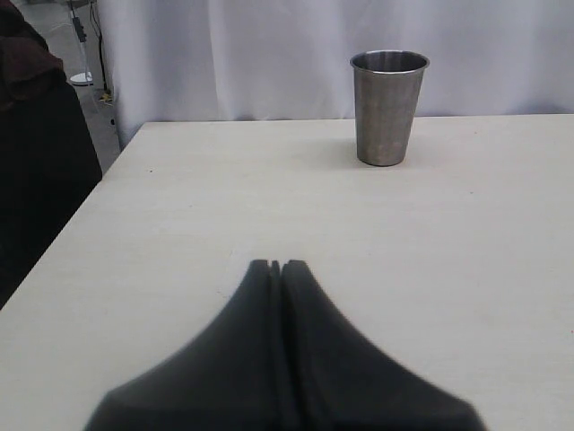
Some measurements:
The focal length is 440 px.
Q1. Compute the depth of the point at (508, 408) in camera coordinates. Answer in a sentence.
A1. The photo places the point at (508, 408) at a depth of 28.2 cm.

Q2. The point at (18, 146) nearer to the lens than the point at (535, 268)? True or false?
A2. False.

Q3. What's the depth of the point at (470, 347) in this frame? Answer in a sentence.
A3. In this image, the depth of the point at (470, 347) is roughly 32.1 cm.

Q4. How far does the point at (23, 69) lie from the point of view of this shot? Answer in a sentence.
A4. In this image, the depth of the point at (23, 69) is roughly 47.5 cm.

